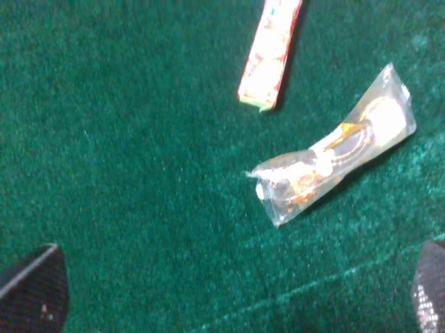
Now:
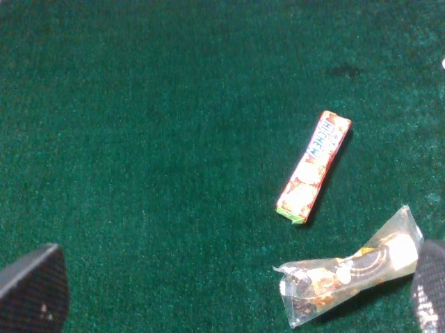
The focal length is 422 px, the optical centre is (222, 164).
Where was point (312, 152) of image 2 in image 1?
[271, 14]
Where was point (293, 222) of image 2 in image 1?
[261, 109]
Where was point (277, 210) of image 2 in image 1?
[240, 99]
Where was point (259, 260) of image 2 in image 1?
[229, 162]
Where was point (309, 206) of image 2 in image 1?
[276, 88]
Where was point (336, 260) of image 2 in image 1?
[314, 151]
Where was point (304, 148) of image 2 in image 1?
[260, 7]
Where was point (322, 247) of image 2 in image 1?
[298, 130]
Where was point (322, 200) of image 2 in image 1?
[290, 73]
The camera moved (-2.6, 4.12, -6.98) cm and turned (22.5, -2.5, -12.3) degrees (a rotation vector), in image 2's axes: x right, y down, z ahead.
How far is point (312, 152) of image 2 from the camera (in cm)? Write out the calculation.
Same point in image 1: (271, 14)
Lens distortion: small
Corrected for the turn = (271, 14) rotated by (-22.5, 2.5, 12.3) degrees = (299, 199)
Disparity in y = 199 - 152 = 47 px
Pixels from centre = 199 - 164 = 35 px
Depth = (focal length × move down - pixels from centre × move ahead) / disparity = (422 × 4.12 - 35 × (-6.98)) / 47 = (1738.64 - (-244.3)) / 47 = 1982.94 / 47 = 42.2 cm
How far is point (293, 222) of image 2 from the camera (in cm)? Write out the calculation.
Same point in image 1: (261, 109)
Lens distortion: small
Corrected for the turn = (261, 109) rotated by (-22.5, 2.5, 12.3) degrees = (274, 289)
Disparity in y = 289 - 222 = 67 px
Pixels from centre = 289 - 164 = 125 px
Depth = (focal length × move down - pixels from centre × move ahead) / disparity = (422 × 4.12 - 125 × (-6.98)) / 67 = (1738.64 - (-872.5)) / 67 = 2611.14 / 67 = 39.0 cm
